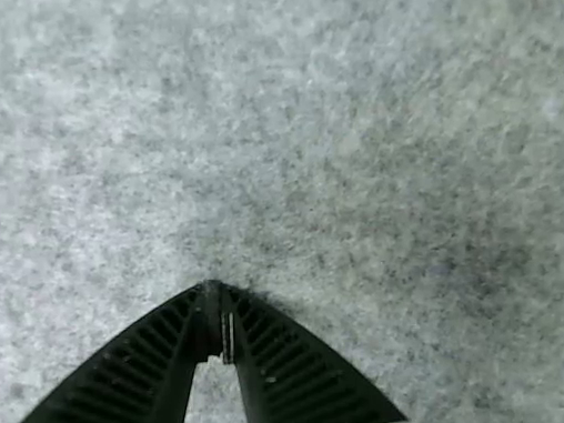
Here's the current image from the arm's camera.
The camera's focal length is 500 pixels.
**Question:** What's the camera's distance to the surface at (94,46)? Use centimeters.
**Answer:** 9.6 cm

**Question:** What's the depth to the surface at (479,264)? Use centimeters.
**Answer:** 11.5 cm

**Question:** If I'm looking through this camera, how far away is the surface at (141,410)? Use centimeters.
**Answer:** 8.3 cm

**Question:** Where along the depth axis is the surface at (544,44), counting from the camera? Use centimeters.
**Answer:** 10.1 cm

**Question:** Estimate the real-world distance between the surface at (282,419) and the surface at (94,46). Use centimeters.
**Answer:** 7.6 cm

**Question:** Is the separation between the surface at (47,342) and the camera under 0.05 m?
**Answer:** nope

